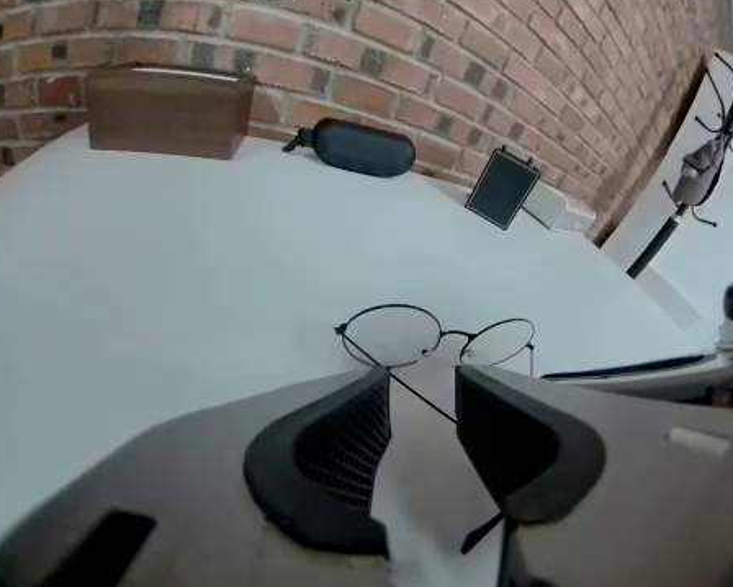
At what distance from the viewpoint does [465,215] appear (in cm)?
37.0

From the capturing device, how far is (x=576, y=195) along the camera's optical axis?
2.126ft

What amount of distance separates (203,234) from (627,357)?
0.485 meters

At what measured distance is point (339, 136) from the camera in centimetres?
30.6

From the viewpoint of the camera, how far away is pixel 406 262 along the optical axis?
23.5 cm

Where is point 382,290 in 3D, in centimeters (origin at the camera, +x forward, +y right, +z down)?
(20.2, 1.2, -0.2)

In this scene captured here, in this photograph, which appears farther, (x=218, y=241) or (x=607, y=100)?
(x=607, y=100)

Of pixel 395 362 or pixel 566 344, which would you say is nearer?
pixel 395 362

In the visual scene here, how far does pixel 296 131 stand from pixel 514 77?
1.496 ft

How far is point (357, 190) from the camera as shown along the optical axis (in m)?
0.316

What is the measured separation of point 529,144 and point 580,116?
0.211 m

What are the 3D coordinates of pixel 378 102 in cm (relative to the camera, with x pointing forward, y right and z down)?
(35.0, 0.7, -32.6)

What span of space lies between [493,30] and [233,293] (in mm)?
568

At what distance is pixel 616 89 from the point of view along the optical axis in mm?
330

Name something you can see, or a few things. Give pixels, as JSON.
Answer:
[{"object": "glasses", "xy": [434, 336]}]

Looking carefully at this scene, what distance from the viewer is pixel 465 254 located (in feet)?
0.911

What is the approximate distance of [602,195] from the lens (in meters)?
0.688

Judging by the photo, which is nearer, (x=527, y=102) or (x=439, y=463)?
(x=439, y=463)
